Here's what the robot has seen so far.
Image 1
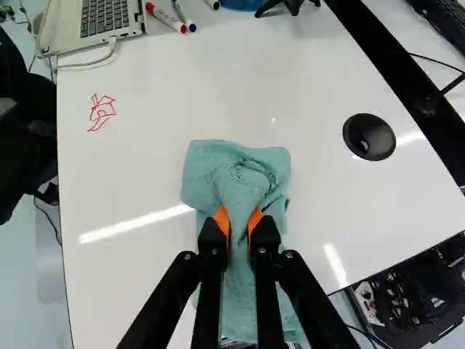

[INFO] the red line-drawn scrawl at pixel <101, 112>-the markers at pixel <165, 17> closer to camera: The red line-drawn scrawl.
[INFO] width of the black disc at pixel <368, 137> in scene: 9.1 centimetres.
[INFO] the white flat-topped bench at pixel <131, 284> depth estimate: 21.7 centimetres.
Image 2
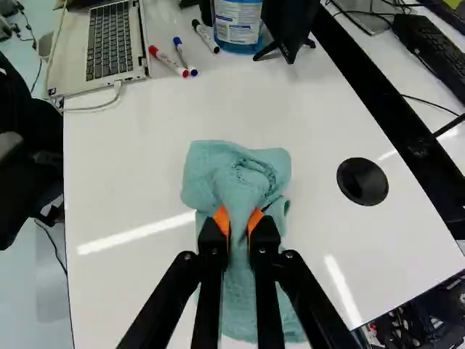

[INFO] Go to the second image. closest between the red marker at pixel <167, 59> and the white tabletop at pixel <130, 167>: The white tabletop.
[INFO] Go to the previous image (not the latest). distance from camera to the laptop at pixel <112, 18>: 35.3 centimetres.
